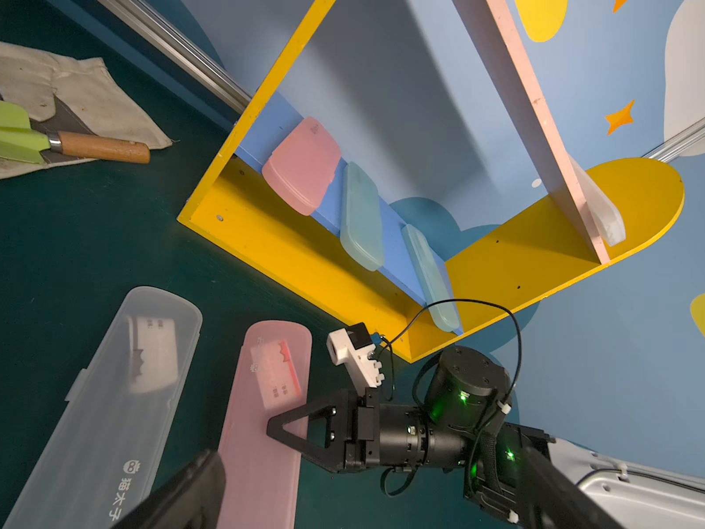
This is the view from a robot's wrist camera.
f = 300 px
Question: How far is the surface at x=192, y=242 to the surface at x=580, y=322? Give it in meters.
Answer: 0.888 meters

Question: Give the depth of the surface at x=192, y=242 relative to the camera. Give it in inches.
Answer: 16.1 inches

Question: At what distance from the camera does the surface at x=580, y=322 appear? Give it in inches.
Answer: 28.7 inches

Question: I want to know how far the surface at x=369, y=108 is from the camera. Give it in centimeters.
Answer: 60.3 centimeters

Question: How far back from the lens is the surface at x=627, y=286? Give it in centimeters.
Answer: 68.9 centimeters

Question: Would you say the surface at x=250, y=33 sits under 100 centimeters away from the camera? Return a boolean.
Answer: true

